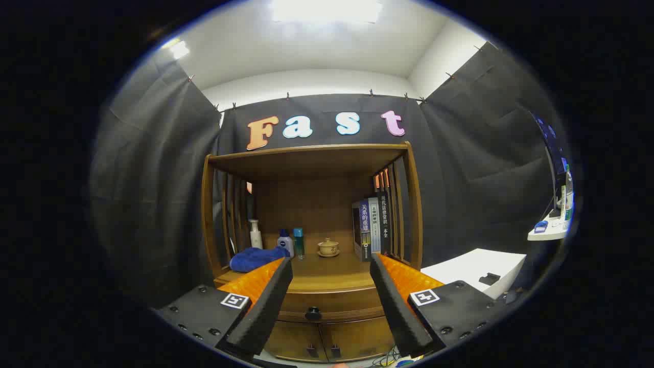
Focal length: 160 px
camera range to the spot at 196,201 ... 81.8cm.
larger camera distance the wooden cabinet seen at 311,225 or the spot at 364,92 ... The spot at 364,92.
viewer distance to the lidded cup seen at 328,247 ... 61.5cm.
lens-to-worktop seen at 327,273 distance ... 44.7cm.
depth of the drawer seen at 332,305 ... 30.4cm.
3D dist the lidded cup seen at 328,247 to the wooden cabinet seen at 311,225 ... 14.6cm.
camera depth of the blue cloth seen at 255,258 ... 42.5cm.
